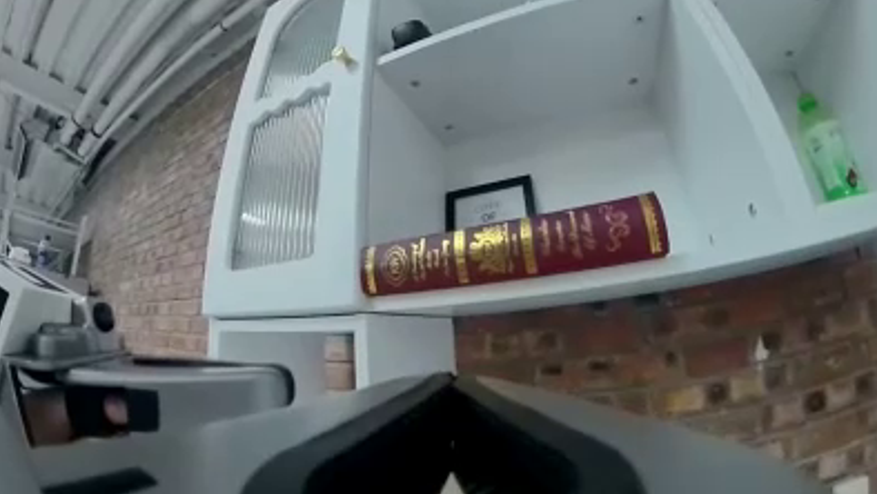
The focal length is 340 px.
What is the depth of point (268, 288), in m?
0.37
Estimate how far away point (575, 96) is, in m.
0.52
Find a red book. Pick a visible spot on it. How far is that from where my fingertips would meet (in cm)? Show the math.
Where the fingertips would meet: pixel (443, 378), depth ≈ 10.7 cm
Red book: pixel (622, 232), depth ≈ 24.1 cm
Forward = object depth - fingertip depth = 24.1 - 10.7 = 13.4 cm
Right of the fingertips ≈ 12.6 cm
Down from the fingertips ≈ -4.4 cm
Total distance = √(forward² + right² + down²) = √(13.4² + 12.6² + (-4.4)²) = 18.9 cm
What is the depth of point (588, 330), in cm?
51.6
